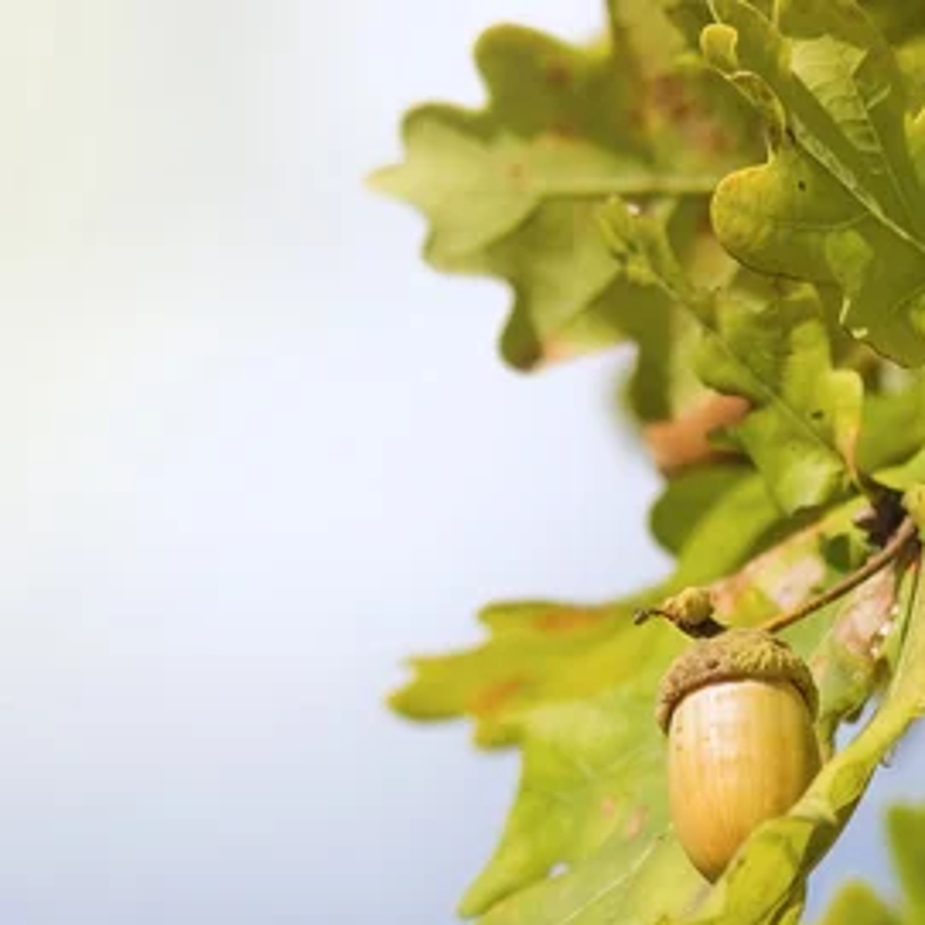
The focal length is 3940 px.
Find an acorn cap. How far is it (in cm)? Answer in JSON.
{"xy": [735, 667], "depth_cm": 44.5}
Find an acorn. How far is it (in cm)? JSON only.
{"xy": [735, 742], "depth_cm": 43.4}
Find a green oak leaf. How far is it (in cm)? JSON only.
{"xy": [790, 844], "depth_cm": 40.3}
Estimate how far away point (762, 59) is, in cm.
44.4
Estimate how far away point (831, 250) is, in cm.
46.4
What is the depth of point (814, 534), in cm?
49.2
